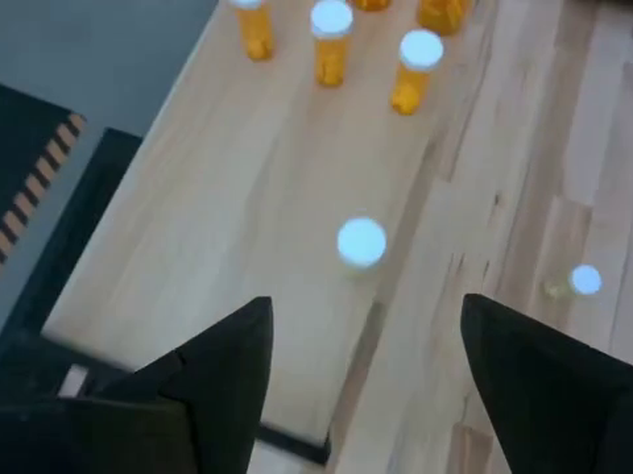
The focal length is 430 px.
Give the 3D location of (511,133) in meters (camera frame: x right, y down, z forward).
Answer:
(0.222, -0.118, 0.480)

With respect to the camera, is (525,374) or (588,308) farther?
(588,308)

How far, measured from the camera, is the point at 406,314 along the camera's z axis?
42.7cm

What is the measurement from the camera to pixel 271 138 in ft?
1.036

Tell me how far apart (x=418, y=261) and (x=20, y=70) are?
1659 millimetres

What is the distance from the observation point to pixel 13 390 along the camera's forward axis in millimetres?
671

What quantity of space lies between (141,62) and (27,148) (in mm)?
471

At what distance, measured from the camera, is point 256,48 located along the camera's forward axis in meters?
0.324

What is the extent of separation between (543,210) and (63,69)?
1627mm

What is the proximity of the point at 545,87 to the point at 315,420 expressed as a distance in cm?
46.0

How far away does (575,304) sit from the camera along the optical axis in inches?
16.85

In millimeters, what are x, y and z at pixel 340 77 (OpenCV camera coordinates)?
(19, -121, 322)

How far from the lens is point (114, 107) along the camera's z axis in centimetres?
145.3

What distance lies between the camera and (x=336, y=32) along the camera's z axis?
0.887 feet

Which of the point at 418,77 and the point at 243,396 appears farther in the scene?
the point at 418,77

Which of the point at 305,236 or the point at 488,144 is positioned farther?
the point at 488,144

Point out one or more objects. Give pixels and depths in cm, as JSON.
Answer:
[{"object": "shelf", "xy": [232, 224], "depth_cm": 29.9}]

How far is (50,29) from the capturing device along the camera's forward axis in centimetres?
154.2
